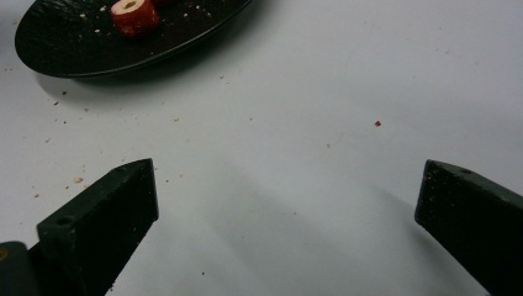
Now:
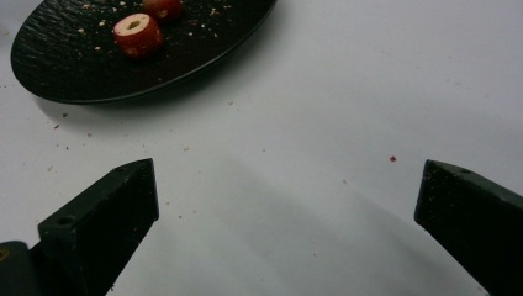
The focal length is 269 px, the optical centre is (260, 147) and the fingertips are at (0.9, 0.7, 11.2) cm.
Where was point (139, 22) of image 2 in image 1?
[135, 2]
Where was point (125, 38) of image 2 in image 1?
[121, 17]
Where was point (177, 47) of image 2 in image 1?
[171, 27]
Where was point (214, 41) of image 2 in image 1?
[206, 19]
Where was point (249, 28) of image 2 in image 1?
[240, 4]
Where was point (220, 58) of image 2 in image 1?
[210, 31]
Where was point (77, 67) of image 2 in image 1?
[76, 47]
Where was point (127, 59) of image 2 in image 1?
[124, 39]
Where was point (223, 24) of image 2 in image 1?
[217, 4]
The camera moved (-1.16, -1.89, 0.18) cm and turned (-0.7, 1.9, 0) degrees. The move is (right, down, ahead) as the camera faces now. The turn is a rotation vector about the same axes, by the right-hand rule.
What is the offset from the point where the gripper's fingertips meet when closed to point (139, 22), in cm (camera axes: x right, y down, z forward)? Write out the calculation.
Same point in image 1: (135, 2)
Lens distortion: small
With the camera's turn undone = (135, 2) rotated by (0.7, -1.9, 0) degrees = (123, -5)
Shift in y = -5 - 22 = -27 px
Pixels from centre = -5 - 147 = -152 px
Depth = (focal length · move down - pixels from centre · move ahead) / shift = (269 · (-1.89) - (-152) · 0.18) / (-27) = (-508.41 - (-27.36)) / (-27) = -481.05 / (-27) = 17.8 cm
Right of the camera ≈ -8.1 cm
Down from the camera ≈ -8.4 cm
Offset = (right, down, depth) - fingertips = (-8.1, -8.4, 17.8) - (0.9, 0.7, 11.2) = (-9.0, -9.1, 6.6) cm
Between the fingers? no
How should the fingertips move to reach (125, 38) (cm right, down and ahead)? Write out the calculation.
Same point in image 1: (121, 17)
Lens distortion: small
With the camera's turn undone = (121, 17) rotated by (0.7, -1.9, 0) degrees = (109, 11)
Shift in y = 11 - 38 = -27 px
Pixels from centre = 11 - 147 = -136 px
Depth = (focal length · move down - pixels from centre · move ahead) / shift = (269 · (-1.89) - (-136) · 0.18) / (-27) = (-508.41 - (-24.48)) / (-27) = -483.93 / (-27) = 17.9 cm
Right of the camera = (x - centre x) · depth / focal length = (125 - 260) · 17.9 / 269 = -9.0 cm
Down from the camera = (y - centre y) · depth / focal length = (38 - 147) · 17.9 / 269 = -7.3 cm
Offset = (right, down, depth) - fingertips = (-9.0, -7.3, 17.9) - (0.9, 0.7, 11.2) = (-9.9, -8.0, 6.7) cm
Between the fingers? no
